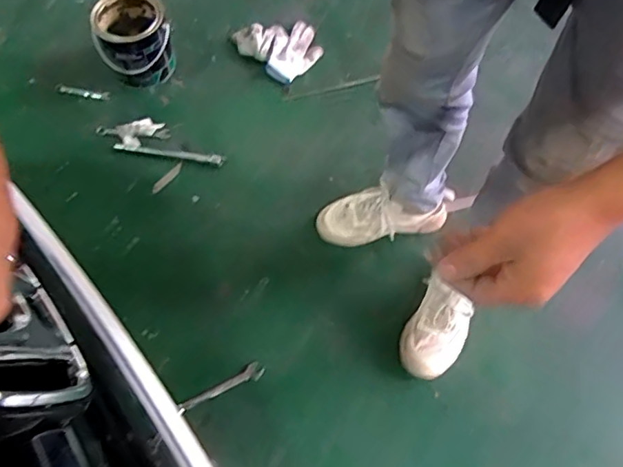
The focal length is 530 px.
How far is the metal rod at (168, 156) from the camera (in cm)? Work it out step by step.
Opposite edges: (113, 145), (224, 161)
Physical size ≈ 25.9 cm
Size in the image = √((224 - 113)² + (161 - 145)²) = 112 px
Depth = focal length · physical size / size in the image = 530 · 25.9 / 112 = 122.6 cm
